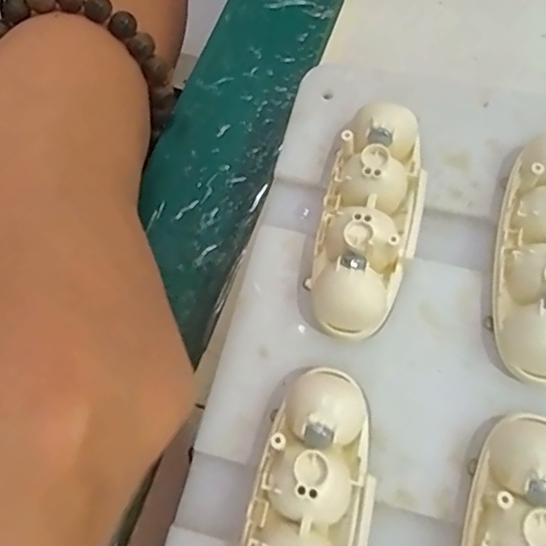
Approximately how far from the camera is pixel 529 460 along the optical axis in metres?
0.129

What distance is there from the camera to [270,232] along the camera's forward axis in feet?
0.533

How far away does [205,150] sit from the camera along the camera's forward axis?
195 mm

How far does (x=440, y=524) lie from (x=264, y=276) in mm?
69

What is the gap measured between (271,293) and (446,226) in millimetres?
51

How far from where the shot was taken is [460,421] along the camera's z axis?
145 mm

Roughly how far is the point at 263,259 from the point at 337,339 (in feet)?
0.092

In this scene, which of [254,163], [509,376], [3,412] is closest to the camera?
[3,412]

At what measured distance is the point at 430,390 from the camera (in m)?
0.148

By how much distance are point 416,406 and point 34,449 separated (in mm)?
86

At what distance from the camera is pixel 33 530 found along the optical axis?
97 millimetres

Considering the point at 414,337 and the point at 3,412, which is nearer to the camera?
the point at 3,412

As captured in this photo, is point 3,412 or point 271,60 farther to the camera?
point 271,60

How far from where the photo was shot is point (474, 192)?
0.161 m

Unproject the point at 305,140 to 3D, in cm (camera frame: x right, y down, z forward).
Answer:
(1.0, -3.9, 17.0)

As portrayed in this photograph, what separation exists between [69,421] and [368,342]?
7.7 centimetres

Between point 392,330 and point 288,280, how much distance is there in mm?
29

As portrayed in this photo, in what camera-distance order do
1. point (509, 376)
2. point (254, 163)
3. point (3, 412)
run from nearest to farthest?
point (3, 412) → point (509, 376) → point (254, 163)

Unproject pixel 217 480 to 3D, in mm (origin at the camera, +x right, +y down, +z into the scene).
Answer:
(-13, 48, 149)

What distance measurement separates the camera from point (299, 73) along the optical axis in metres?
0.202

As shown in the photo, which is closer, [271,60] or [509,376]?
[509,376]

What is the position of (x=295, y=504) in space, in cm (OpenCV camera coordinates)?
(0.5, 4.7, 13.1)

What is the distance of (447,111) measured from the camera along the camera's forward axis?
0.553ft
